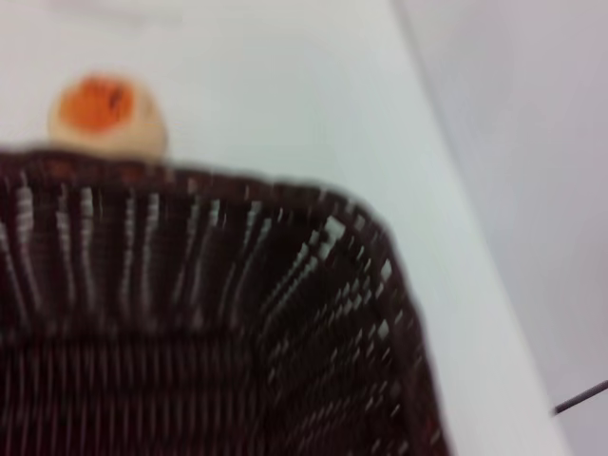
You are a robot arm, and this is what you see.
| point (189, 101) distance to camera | 0.411 metres |
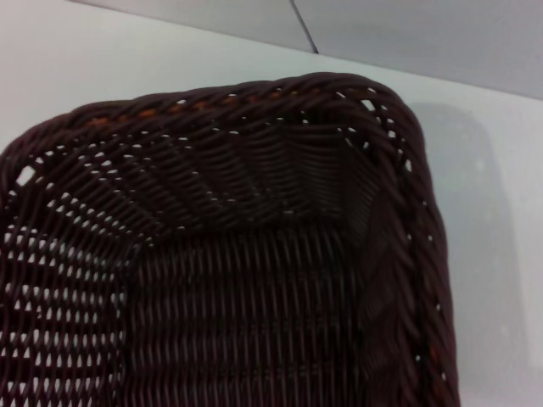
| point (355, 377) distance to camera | 0.268 metres |
